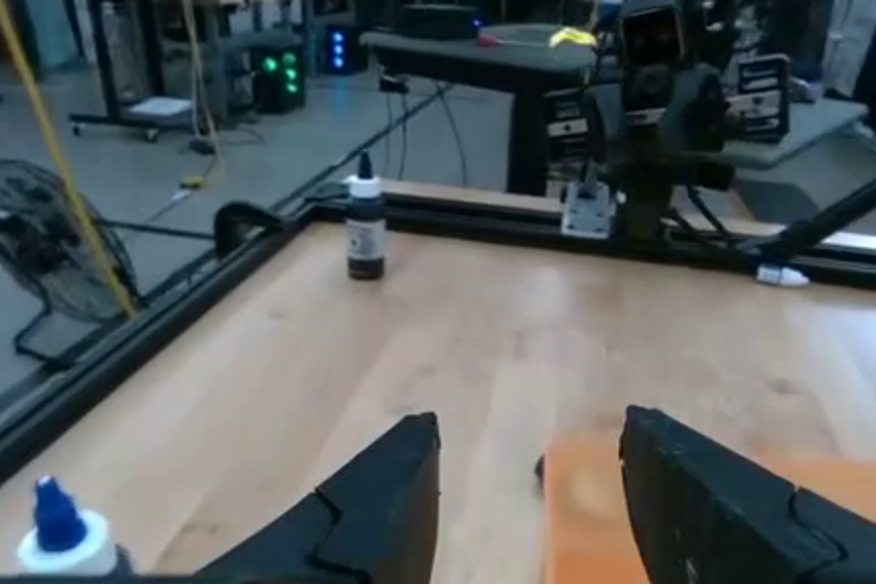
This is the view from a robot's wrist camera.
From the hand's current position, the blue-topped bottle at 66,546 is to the left.
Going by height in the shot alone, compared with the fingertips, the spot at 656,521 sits lower.
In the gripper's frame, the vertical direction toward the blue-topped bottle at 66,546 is down.
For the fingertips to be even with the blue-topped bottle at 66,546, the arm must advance 7.7 cm.
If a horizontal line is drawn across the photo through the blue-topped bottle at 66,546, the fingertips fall above it.
